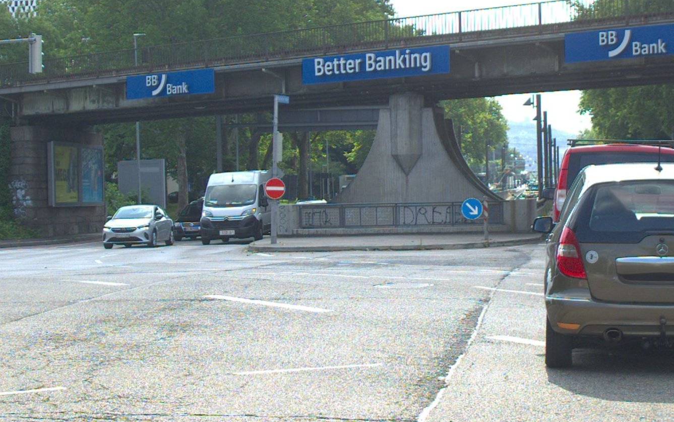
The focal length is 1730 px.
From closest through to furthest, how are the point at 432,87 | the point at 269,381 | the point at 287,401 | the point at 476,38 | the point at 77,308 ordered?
the point at 287,401 → the point at 269,381 → the point at 77,308 → the point at 476,38 → the point at 432,87

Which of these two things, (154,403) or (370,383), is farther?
(370,383)

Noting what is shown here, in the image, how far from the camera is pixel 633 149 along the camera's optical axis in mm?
24005

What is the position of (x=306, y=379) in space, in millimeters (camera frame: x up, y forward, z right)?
(-1334, 13796, -243)

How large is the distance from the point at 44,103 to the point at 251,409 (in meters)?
64.4

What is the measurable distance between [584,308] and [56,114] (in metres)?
65.7

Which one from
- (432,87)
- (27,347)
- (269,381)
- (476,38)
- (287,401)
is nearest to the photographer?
(287,401)

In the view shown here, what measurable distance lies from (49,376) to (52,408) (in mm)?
1883

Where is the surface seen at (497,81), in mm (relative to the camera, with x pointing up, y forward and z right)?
(4454, 59968, 5577)

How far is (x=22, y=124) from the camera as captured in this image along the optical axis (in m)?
74.5

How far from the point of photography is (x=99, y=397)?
12.8 m

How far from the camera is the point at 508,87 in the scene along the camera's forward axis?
2444 inches

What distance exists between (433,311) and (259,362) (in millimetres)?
4731

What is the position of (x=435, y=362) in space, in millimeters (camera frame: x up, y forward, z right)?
(-1304, 14958, 852)

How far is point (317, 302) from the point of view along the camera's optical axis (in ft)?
68.4

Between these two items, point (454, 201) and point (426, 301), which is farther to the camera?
point (454, 201)

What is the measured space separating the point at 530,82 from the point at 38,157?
23.7m

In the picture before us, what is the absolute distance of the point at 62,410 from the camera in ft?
40.0

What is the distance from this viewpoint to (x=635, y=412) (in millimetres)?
12010

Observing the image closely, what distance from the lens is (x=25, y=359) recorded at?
15217mm

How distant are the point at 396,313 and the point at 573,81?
42.0 meters

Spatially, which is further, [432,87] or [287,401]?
[432,87]

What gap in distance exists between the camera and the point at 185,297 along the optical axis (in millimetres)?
21889
